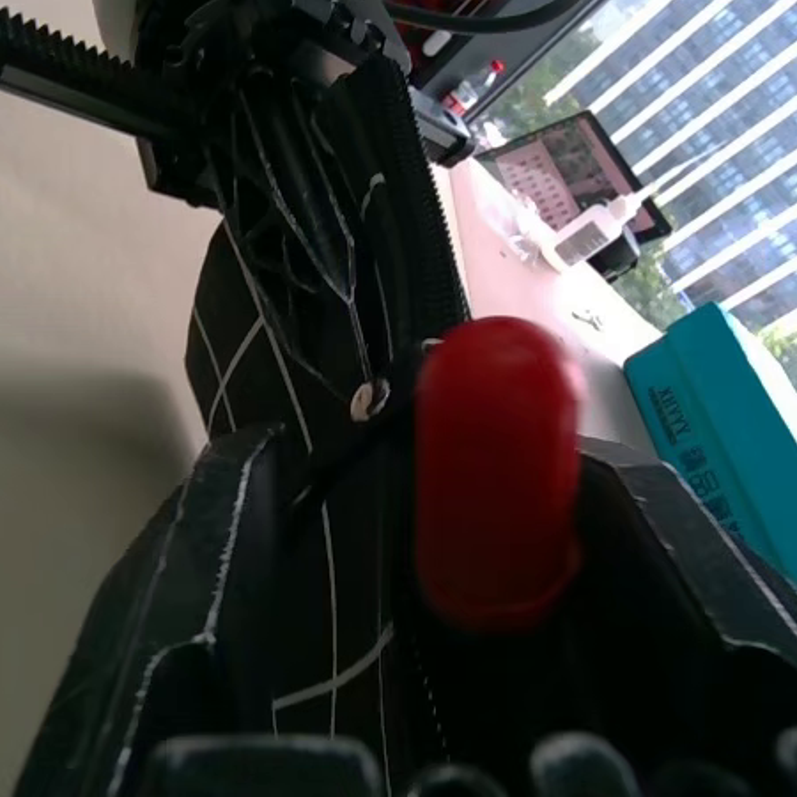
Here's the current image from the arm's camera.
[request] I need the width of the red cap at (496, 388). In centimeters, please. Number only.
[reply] 1.6
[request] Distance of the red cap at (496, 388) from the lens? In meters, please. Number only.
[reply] 0.068
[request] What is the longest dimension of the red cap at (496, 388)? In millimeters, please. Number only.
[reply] 33
